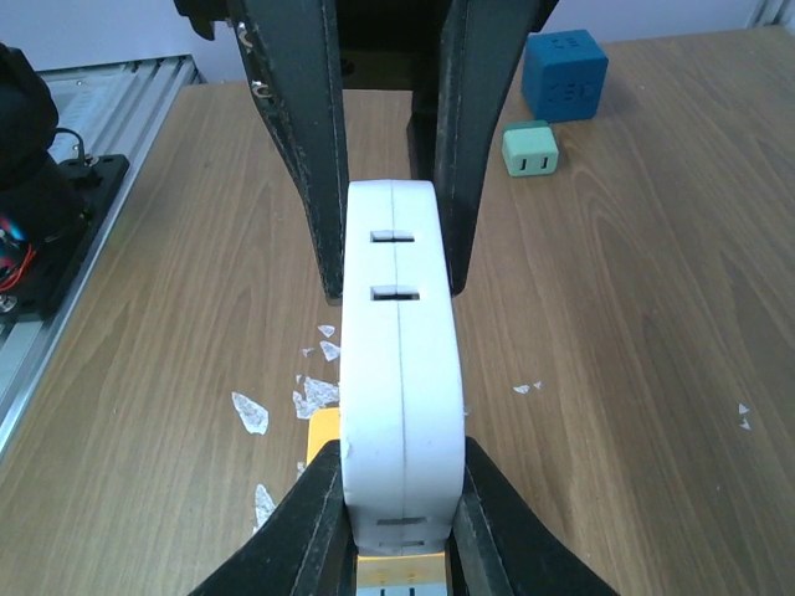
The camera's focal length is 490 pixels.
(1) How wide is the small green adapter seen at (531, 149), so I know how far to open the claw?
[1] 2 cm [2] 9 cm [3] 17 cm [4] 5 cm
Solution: [4]
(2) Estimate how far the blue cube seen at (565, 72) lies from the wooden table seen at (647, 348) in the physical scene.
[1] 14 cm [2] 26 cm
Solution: [2]
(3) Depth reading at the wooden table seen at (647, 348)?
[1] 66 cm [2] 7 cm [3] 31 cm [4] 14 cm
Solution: [3]
